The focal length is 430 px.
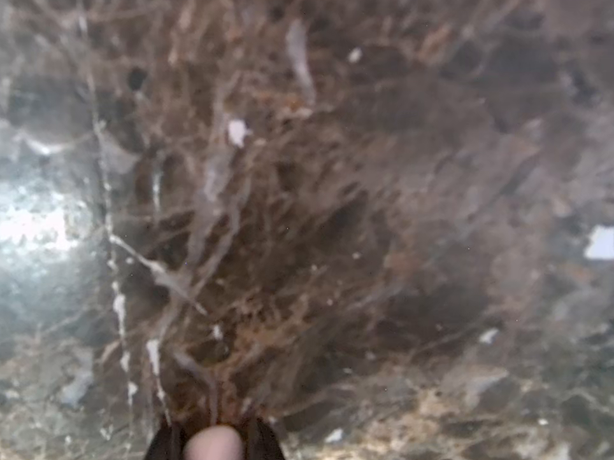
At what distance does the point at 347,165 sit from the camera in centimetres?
7.1

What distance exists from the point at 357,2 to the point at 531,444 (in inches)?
3.93

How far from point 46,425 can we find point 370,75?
0.092 m

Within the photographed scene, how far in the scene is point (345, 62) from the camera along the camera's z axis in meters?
0.063

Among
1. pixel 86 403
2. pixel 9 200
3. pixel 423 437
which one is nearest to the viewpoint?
pixel 9 200

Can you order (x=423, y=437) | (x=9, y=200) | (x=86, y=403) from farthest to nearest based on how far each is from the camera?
(x=423, y=437)
(x=86, y=403)
(x=9, y=200)

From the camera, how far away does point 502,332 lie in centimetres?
9.4

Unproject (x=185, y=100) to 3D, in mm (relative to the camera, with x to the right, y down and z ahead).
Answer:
(-18, -18, 60)

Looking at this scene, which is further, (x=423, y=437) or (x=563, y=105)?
(x=423, y=437)

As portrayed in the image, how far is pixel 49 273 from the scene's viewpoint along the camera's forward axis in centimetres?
6.9

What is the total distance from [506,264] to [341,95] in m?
0.043

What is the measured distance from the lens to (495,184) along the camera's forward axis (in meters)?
0.078

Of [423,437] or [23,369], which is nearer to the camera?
[23,369]

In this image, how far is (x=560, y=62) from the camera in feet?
0.229

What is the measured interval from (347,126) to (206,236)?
28 millimetres

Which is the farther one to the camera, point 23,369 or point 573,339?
point 573,339

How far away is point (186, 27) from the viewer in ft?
0.182

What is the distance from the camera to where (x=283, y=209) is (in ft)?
0.236

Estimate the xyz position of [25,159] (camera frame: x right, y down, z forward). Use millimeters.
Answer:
(-44, -10, 58)

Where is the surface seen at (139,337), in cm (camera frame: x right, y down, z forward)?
(-3.3, 2.0, 7.9)

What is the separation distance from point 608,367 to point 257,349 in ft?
0.233

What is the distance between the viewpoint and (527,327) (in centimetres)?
9.4
